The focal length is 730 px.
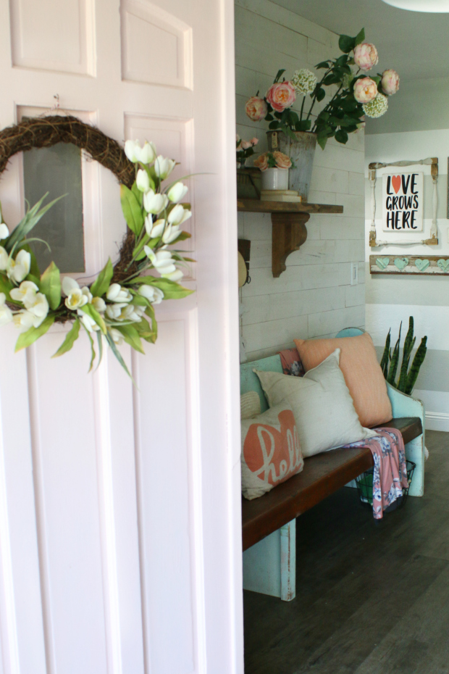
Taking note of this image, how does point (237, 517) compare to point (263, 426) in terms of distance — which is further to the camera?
point (263, 426)

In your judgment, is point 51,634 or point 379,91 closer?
point 51,634

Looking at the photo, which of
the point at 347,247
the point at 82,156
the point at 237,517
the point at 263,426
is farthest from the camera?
the point at 347,247

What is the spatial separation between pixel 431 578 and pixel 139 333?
2115 mm

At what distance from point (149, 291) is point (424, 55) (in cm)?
375

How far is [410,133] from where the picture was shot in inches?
218

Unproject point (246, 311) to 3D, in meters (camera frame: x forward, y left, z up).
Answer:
(3.67, -0.11, 0.12)

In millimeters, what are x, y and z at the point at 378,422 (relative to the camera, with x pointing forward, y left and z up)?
(3963, -843, -470)

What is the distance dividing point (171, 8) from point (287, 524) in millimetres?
1920

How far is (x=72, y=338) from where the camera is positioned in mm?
1618

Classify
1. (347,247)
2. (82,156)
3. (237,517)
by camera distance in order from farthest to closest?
(347,247)
(237,517)
(82,156)

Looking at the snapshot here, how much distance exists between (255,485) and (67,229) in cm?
150

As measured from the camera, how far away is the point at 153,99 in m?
1.82

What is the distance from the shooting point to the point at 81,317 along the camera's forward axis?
1597 millimetres

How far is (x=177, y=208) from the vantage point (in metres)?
1.67

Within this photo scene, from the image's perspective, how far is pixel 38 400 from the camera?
1708 mm

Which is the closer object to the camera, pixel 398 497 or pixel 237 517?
pixel 237 517

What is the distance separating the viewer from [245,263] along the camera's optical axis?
11.3ft

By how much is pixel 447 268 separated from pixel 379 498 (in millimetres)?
2442

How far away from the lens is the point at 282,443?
3.00 metres

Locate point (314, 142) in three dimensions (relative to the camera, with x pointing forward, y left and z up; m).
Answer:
(3.67, -0.45, 0.97)

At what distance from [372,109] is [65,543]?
2.69 m

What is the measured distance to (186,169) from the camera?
74.7 inches
